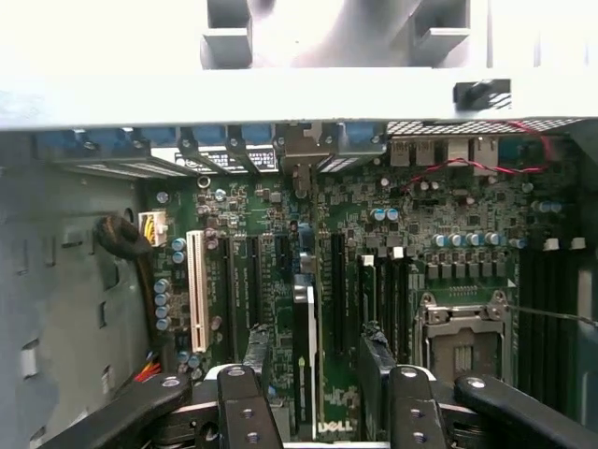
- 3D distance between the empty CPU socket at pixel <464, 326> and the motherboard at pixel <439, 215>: 3.4 inches
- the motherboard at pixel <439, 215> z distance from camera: 10.8 inches
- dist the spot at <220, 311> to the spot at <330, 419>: 4.7 inches
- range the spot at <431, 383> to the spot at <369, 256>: 6.2 inches
